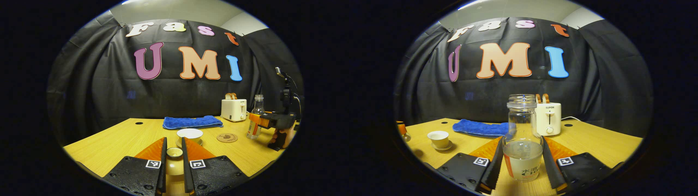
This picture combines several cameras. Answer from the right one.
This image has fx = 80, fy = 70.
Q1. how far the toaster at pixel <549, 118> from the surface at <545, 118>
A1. 1.6 centimetres

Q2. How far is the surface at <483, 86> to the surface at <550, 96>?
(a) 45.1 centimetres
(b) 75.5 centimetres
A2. a

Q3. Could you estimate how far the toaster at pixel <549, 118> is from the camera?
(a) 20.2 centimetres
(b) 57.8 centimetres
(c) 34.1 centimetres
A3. c

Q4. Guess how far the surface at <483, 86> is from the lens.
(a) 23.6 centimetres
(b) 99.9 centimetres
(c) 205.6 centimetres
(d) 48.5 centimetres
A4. d

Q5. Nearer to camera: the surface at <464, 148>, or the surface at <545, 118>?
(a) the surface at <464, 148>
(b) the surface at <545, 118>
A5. a

